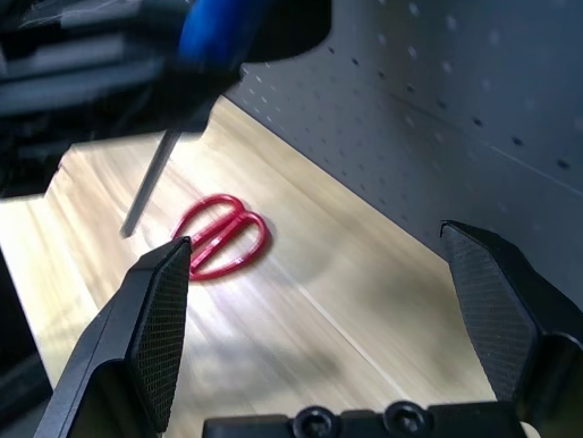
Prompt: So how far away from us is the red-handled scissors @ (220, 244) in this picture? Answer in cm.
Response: Looks like 36.2 cm.

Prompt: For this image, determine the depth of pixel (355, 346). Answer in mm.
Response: About 296 mm.

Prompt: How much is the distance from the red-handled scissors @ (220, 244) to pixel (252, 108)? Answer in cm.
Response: I get 16.1 cm.

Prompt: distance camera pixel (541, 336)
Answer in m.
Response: I'd say 0.078 m.

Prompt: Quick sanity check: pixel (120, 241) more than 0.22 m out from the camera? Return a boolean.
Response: True

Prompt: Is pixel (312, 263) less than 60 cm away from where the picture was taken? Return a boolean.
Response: True

